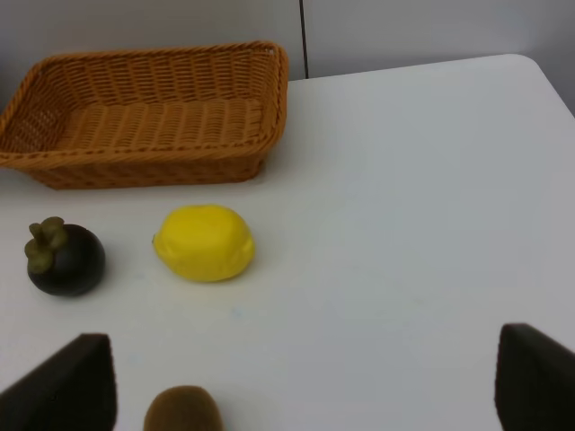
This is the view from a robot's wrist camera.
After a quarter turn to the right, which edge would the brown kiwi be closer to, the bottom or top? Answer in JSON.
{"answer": "top"}

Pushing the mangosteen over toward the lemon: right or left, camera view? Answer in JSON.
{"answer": "right"}

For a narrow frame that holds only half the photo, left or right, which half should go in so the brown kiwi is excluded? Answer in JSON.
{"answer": "right"}

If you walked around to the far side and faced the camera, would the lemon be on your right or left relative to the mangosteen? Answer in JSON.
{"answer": "left"}

